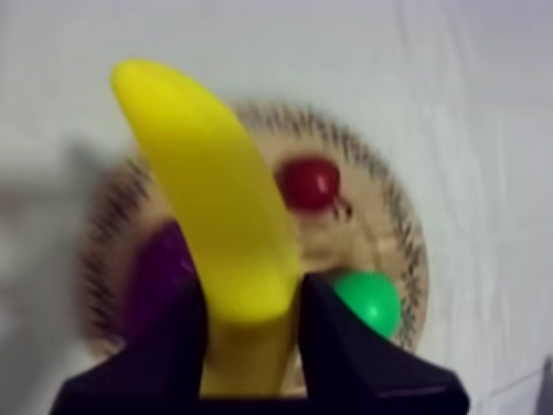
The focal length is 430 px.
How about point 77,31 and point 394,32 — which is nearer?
point 77,31

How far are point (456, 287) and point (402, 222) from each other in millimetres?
110

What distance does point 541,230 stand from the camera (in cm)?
49.3

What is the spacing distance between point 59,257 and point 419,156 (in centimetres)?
37.6

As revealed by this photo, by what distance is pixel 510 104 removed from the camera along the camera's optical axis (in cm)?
49.9

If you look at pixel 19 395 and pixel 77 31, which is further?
pixel 77 31

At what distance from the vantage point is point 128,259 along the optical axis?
34.2 centimetres

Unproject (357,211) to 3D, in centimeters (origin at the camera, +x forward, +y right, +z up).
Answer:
(40.4, 7.7, -0.4)

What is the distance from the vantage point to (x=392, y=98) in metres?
0.44

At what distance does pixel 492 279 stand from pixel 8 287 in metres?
0.52

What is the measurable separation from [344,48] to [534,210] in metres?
0.33

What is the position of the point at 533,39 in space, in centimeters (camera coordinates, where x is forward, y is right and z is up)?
(53.1, 39.9, 25.6)

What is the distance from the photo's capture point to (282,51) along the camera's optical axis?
41.0 cm

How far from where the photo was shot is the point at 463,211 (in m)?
0.46

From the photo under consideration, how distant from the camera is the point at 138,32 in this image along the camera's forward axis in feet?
1.22

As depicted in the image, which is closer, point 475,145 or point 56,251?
point 56,251

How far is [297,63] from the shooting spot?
41.4 centimetres

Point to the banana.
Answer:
[205, 188]
